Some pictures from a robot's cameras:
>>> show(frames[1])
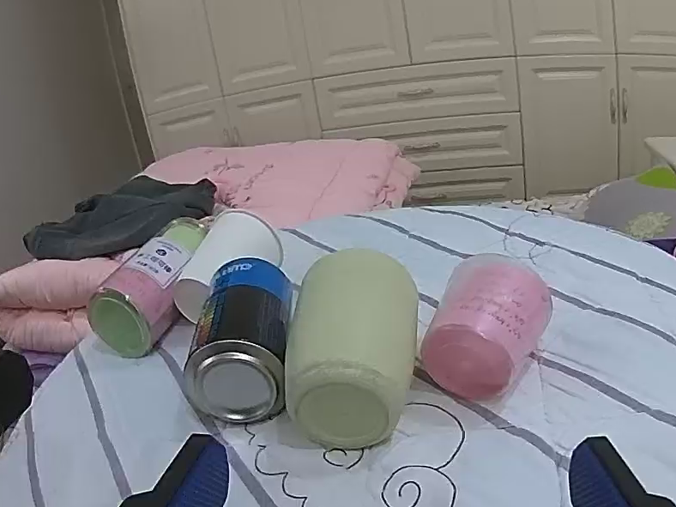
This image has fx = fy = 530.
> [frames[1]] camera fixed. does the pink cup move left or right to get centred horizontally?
left
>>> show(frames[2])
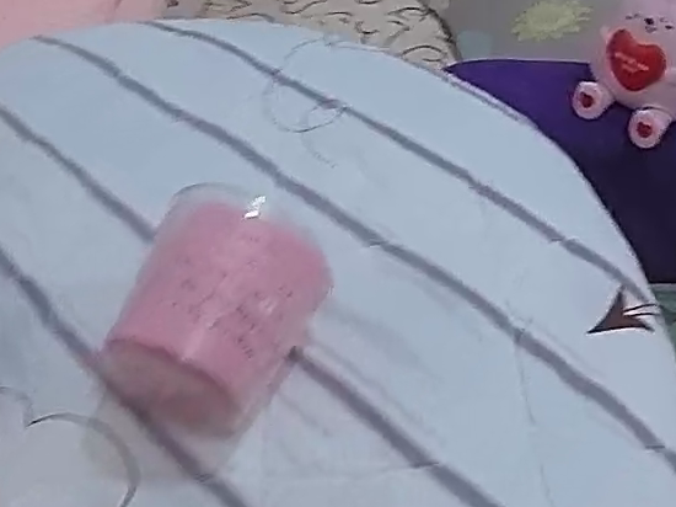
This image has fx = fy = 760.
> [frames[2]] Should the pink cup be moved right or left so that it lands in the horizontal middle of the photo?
right
